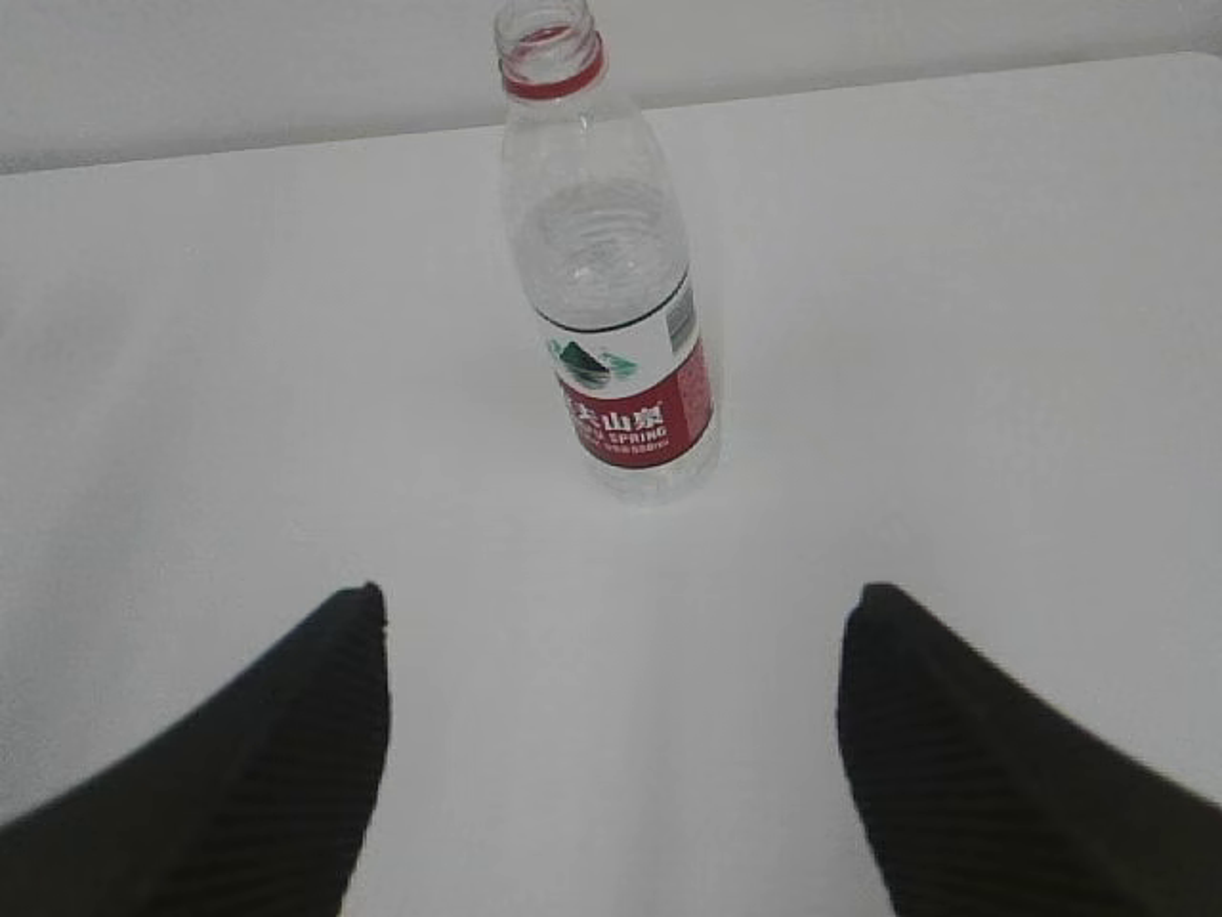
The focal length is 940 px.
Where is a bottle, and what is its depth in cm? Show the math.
Location: (587, 199)
Endpoints: (517, 271), (680, 223)
Size in pixels = √((680 - 517)² + (271 - 223)²) = 170 px
True size ≈ 5.5 cm
Distance from the camera = focal length × true size / size in pixels = 940 × 5.5 / 170 = 30.4 cm
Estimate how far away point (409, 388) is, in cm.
46.7
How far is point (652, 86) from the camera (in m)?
0.58
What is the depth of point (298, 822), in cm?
8.6
